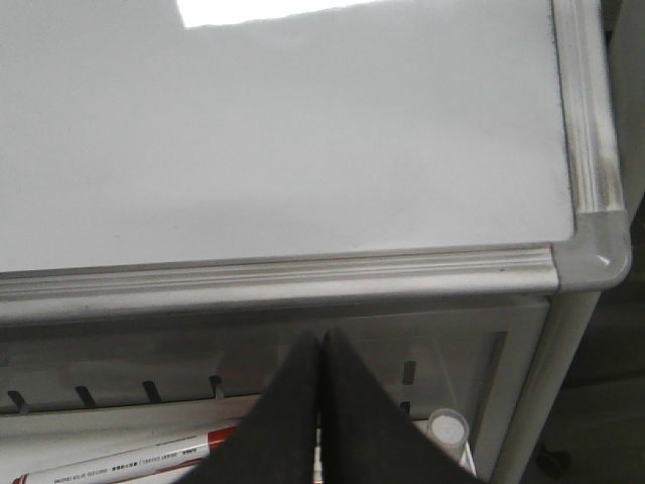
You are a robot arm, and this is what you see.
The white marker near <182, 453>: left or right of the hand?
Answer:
left
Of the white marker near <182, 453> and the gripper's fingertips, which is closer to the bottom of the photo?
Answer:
the white marker near <182, 453>
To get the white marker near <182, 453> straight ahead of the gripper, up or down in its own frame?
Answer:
down
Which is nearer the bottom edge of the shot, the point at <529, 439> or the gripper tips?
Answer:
the point at <529, 439>
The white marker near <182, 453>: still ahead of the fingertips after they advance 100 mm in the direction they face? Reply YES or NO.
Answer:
YES
